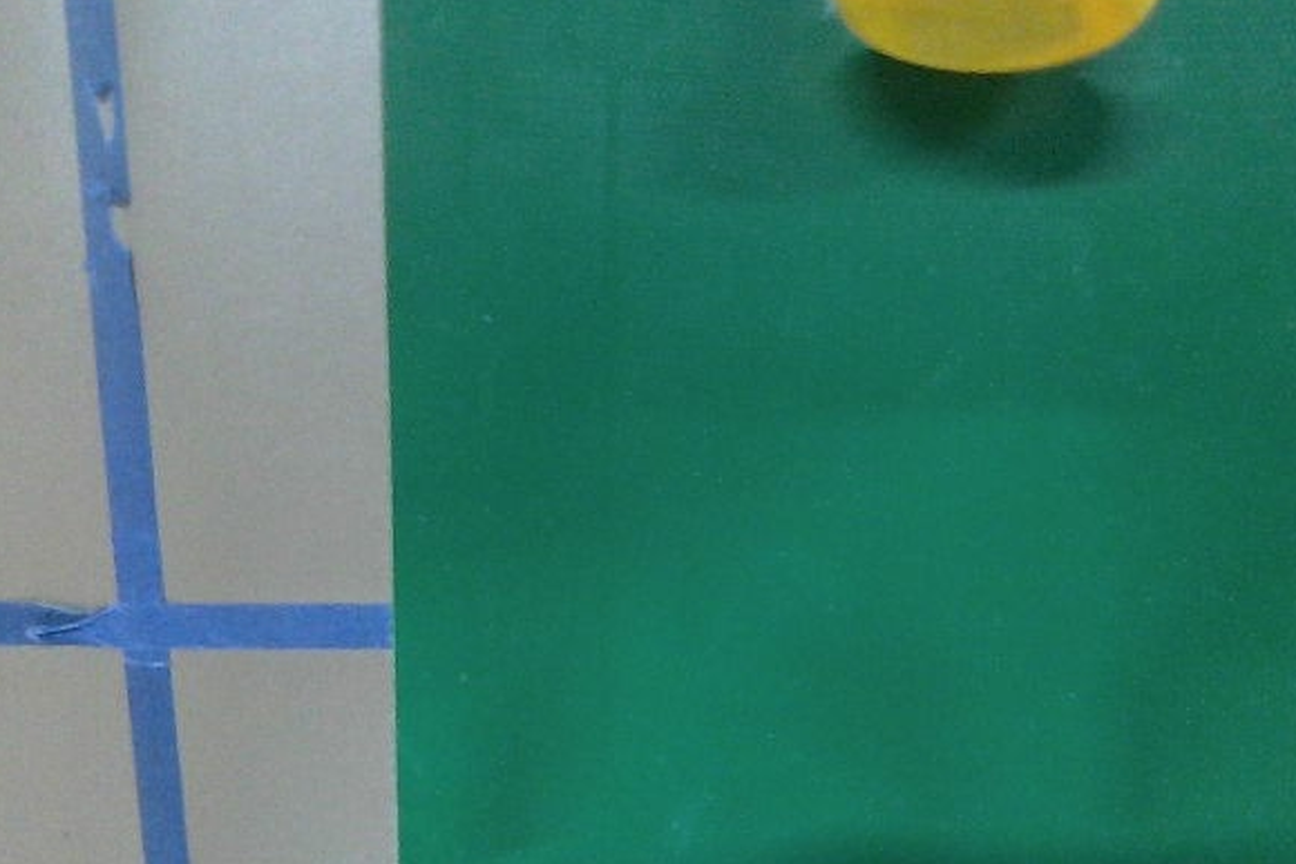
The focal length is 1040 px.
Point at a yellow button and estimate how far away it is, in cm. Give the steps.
Location: (955, 32)
Endpoints: (856, 33), (1127, 33)
Span in the image = 1127 − 856 = 271 px
True span ≈ 3.5 cm
Distance = focal length × true span ÷ span in the image = 1040 × 3.5 ÷ 271 = 13.4 cm
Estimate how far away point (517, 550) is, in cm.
14.8
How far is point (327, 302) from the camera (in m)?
0.213
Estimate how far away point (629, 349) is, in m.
0.144
